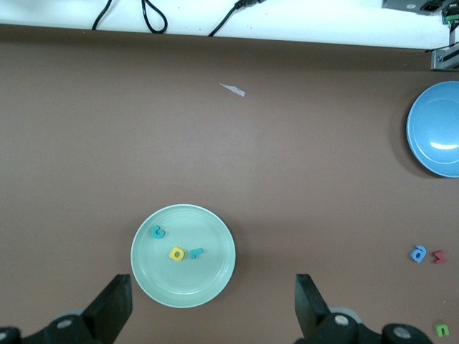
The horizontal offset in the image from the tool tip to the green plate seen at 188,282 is 3 inches left.
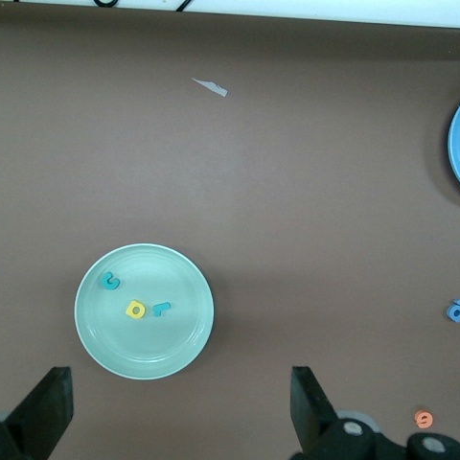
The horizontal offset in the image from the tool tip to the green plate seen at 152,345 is 3 inches left.
